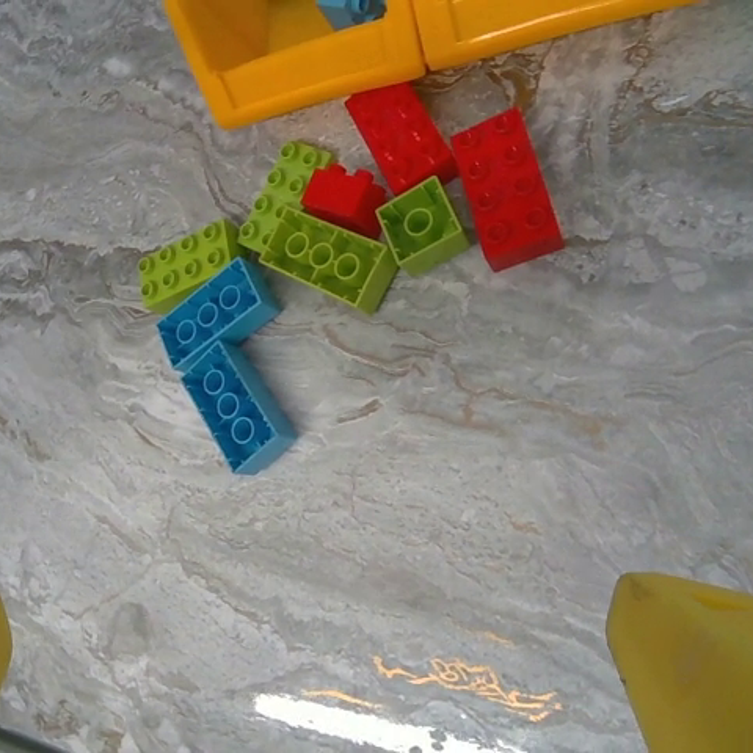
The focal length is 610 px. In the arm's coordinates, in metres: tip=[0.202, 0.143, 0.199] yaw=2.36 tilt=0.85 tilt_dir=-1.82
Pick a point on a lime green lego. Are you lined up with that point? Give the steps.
Lime green lego: pixel (422, 231)
Spot straight below the gripper: (535, 561)
Gap right in the image ≈ -0.031 m
Gap up in the image ≈ 0.149 m
Image right, in the arm's axes = (cos(yaw), sin(yaw)) = (cos(2.36), sin(2.36)) = (-0.710, 0.704)
Image up, in the arm's axes = (-sin(yaw), cos(yaw)) = (-0.704, -0.710)
Move = gap right × image right + gap up × image up = -0.031 × (-0.710, 0.704) + 0.149 × (-0.704, -0.710) = (-0.083, -0.128) m
Target = tip + move = (0.202, 0.143) + (-0.083, -0.128) = (0.119, 0.015) m
Distance to move = √((-0.083)² + (-0.128)²) = 0.153 m
Lined up (within 0.02 m)? 0.153 ≥ 0.02, so no
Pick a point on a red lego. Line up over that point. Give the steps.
Red lego: pixel (516, 228)
Spot straight below the gripper: (535, 561)
Gap right in the image ≈ 0.013 m (as if seen from straight overhead; perspective puts the point's pixel left of the landing spot)
Gap up in the image ≈ 0.135 m
Image right, in the arm's axes = (cos(yaw), sin(yaw)) = (cos(2.36), sin(2.36)) = (-0.710, 0.704)
Image up, in the arm's axes = (-sin(yaw), cos(yaw)) = (-0.704, -0.710)
Move = gap right × image right + gap up × image up = 0.013 × (-0.710, 0.704) + 0.135 × (-0.704, -0.710) = (-0.104, -0.087) m
Target = tip + move = (0.202, 0.143) + (-0.104, -0.087) = (0.098, 0.056) m
Distance to move = √((-0.104)² + (-0.087)²) = 0.136 m
Lined up already (within 0.02 m)? 0.136 ≥ 0.02, so no
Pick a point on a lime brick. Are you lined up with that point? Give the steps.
Lime brick: pixel (287, 181)
Spot straight below the gripper: (535, 561)
Gap right in the image ≈ -0.103 m
Gap up in the image ≈ 0.199 m
Image right, in the arm's axes = (cos(yaw), sin(yaw)) = (cos(2.36), sin(2.36)) = (-0.710, 0.704)
Image up, in the arm's axes = (-sin(yaw), cos(yaw)) = (-0.704, -0.710)
Move = gap right × image right + gap up × image up = -0.103 × (-0.710, 0.704) + 0.199 × (-0.704, -0.710) = (-0.067, -0.214) m
Target = tip + move = (0.202, 0.143) + (-0.067, -0.214) = (0.135, -0.071) m
Distance to move = √((-0.067)² + (-0.214)²) = 0.224 m
Lined up (within 0.02 m)? 0.224 ≥ 0.02, so no
